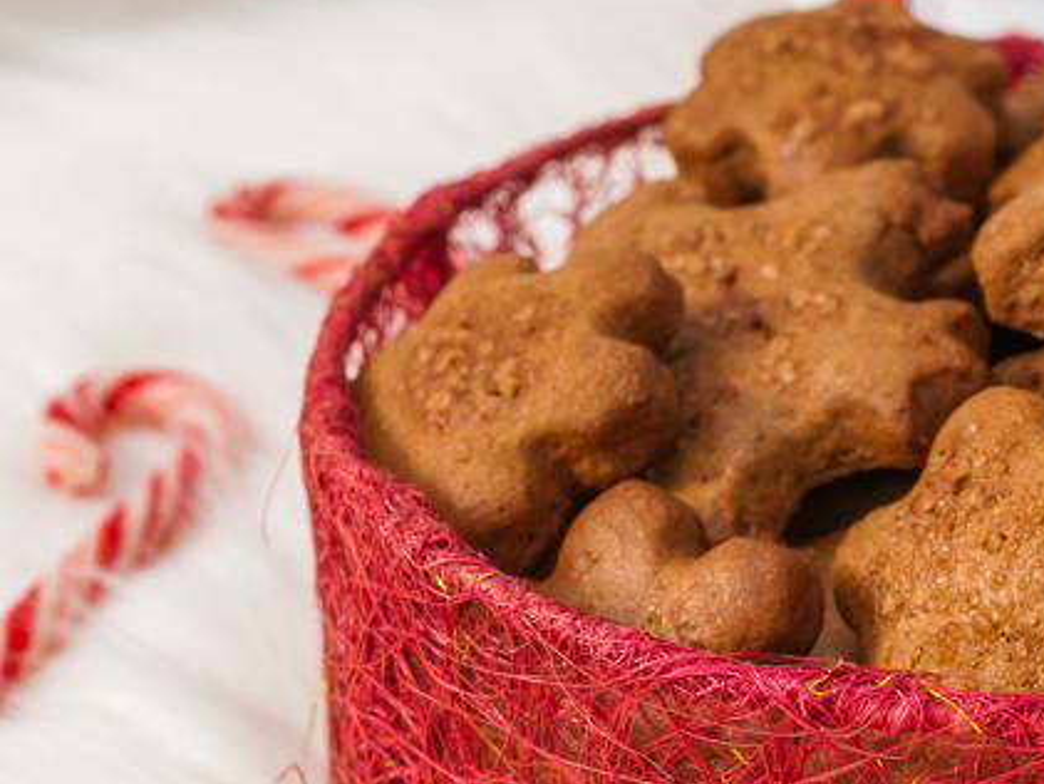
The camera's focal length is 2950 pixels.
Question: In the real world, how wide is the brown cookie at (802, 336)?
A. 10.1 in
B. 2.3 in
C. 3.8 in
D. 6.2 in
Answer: B

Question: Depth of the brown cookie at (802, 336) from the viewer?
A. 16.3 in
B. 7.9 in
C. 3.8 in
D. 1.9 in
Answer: A

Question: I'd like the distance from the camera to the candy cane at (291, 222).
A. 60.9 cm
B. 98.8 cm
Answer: A

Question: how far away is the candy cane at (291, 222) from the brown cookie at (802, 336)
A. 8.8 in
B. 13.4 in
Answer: A

